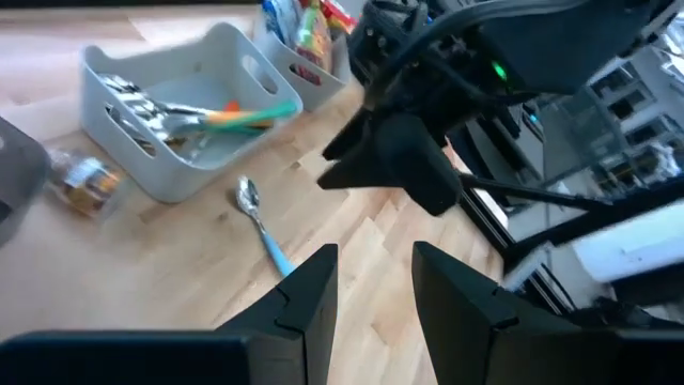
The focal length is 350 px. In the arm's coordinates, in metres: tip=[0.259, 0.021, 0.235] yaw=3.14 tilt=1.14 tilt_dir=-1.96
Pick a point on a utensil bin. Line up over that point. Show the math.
Utensil bin: pixel (231, 48)
Going straight down, the gripper lands at: (152, 375)
Offset right in the image ≈ -0.036 m (measured in the arm's xy plane; from this camera angle, the point appears right of the landing spot)
Offset up in the image ≈ 0.363 m
Image right, in the arm's axes = (cos(yaw), sin(yaw)) = (cos(3.14), sin(3.14)) = (-1.000, 0.002)
Image up, in the arm's axes = (-sin(yaw), cos(yaw)) = (-0.002, -1.000)
Move = offset right · image right + offset up · image up = -0.036 · (-1.000, 0.002) + 0.363 · (-0.002, -1.000) = (0.035, -0.363) m
Target = tip + move = (0.259, 0.021) + (0.035, -0.363) = (0.294, -0.342) m
Length of the move = √(0.035² + (-0.363)²) = 0.365 m
Lined up before the move (within 0.02 m)? 0.365 ≥ 0.02, so no
